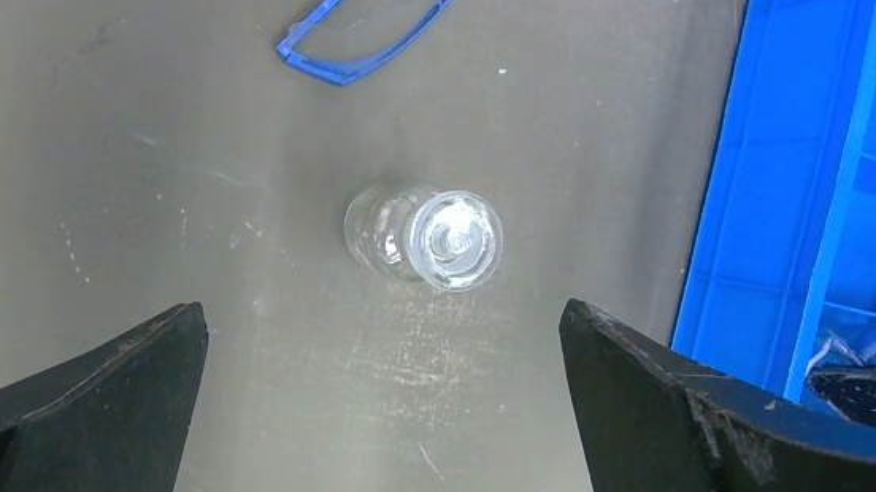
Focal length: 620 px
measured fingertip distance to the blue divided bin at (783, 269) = 27.0 cm
